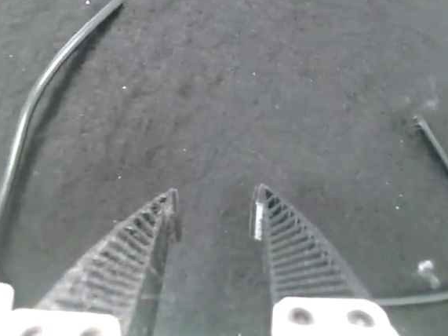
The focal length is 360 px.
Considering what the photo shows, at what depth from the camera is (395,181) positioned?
6.18 inches

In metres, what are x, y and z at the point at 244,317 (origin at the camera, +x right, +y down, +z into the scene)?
(0.008, 0.061, 0.148)

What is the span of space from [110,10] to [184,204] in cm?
9.7

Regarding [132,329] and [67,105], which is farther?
[67,105]

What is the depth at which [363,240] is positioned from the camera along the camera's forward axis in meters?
0.153

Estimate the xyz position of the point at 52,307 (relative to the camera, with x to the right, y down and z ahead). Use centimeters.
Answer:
(-3.8, 3.1, 7.9)

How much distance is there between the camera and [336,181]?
15.6 centimetres

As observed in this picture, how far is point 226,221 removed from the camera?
0.501 feet

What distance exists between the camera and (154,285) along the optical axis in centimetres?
9.9

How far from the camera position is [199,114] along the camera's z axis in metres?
0.158

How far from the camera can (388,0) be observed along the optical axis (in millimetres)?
168

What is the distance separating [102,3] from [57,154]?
7.3 cm

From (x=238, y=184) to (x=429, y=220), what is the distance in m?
0.082

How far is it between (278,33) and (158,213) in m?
0.104

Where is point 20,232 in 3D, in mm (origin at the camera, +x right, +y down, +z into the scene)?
(-86, 27, 150)

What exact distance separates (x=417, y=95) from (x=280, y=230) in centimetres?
10.2

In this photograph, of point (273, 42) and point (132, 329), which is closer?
point (132, 329)

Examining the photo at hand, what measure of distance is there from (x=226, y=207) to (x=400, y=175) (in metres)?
0.076

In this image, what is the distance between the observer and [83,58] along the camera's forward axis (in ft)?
0.524

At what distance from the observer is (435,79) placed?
0.535 feet
